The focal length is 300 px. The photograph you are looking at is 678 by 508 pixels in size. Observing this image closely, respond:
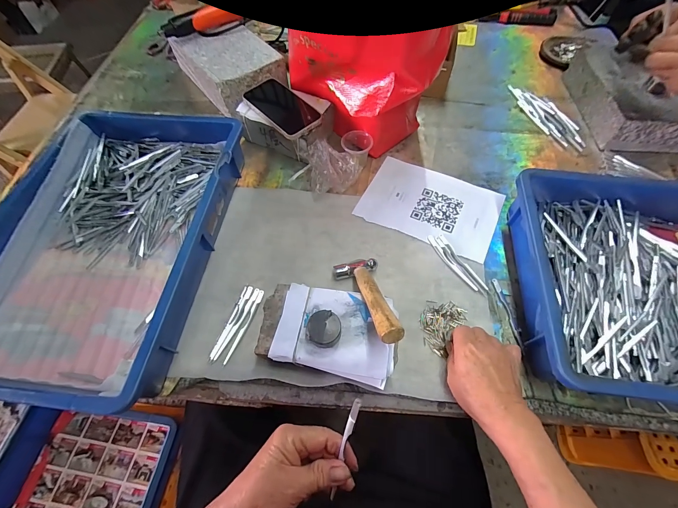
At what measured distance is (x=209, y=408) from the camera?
16.33 inches

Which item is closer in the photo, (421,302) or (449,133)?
(421,302)

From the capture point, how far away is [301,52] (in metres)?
0.436

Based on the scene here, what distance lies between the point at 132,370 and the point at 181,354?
0.256ft

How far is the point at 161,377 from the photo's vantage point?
34.7cm

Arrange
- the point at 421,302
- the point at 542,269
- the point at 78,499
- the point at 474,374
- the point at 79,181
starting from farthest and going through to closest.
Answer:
the point at 78,499 → the point at 79,181 → the point at 421,302 → the point at 542,269 → the point at 474,374

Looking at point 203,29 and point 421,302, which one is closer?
point 421,302

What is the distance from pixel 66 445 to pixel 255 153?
639mm

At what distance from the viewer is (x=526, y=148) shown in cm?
53.0

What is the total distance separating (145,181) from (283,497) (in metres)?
0.467

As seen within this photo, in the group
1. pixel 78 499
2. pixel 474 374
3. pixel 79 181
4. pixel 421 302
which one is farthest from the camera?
pixel 78 499

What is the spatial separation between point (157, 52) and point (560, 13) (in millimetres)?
973

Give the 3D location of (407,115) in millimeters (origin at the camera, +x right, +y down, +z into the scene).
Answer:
(119, -242, 516)

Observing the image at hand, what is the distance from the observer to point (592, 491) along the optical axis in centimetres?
71.6

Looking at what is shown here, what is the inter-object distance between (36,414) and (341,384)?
0.583 meters

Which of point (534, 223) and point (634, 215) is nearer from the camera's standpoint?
point (534, 223)

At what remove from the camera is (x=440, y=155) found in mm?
530

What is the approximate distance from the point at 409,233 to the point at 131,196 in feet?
1.405

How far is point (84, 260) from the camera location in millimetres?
432

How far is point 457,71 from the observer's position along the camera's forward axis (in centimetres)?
62.9

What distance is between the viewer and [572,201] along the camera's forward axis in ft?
1.433

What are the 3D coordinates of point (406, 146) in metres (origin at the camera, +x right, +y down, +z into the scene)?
(0.122, -0.196, 0.538)

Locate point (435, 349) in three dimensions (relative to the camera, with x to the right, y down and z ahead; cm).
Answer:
(12.3, 12.1, 37.4)
